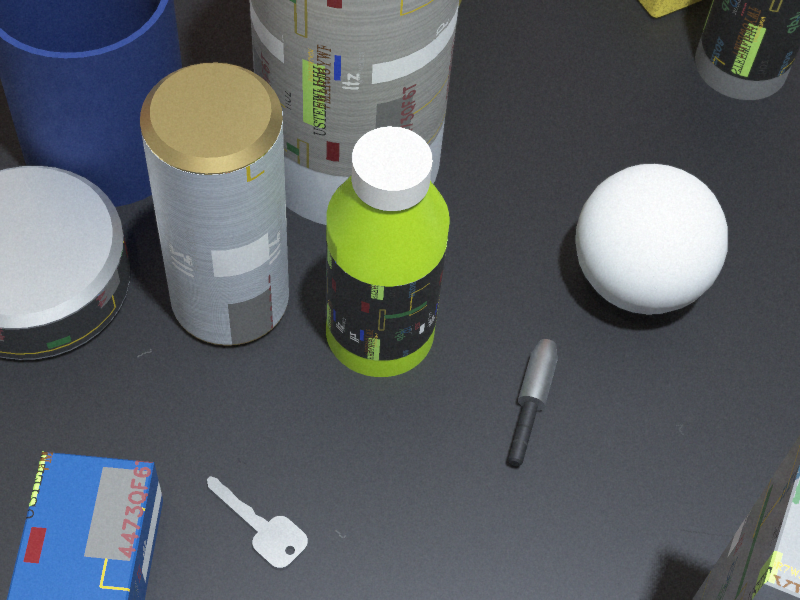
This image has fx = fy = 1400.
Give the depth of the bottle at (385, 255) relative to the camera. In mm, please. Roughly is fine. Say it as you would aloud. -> five hundred forty millimetres
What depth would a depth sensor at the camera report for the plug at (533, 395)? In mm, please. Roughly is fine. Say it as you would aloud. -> six hundred four millimetres
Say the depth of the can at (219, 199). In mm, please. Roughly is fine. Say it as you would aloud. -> five hundred twenty-five millimetres
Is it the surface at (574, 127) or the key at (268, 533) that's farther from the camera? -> the surface at (574, 127)
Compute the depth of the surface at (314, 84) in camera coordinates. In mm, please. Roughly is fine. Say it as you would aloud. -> five hundred seventy-six millimetres
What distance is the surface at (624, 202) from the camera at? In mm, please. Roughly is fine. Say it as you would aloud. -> five hundred ninety-eight millimetres
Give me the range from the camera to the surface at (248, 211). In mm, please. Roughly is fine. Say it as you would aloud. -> five hundred thirty-eight millimetres
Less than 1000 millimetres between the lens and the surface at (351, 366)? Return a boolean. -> true
